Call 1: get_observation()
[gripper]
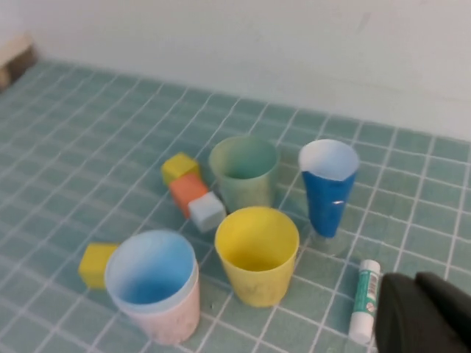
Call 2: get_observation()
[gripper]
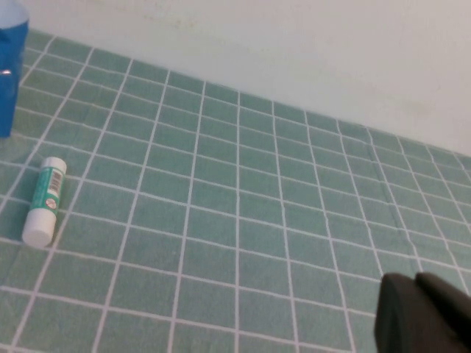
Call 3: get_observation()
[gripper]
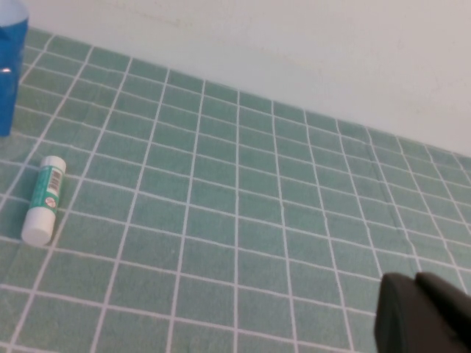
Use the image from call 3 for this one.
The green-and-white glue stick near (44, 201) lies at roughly 34.4 centimeters from the camera.
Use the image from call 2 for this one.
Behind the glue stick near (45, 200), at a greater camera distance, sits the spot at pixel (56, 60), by 18.9 centimeters.
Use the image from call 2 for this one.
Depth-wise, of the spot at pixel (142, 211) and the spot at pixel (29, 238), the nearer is the spot at pixel (29, 238).
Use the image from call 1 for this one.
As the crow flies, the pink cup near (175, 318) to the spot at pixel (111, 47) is 57.2 centimeters.
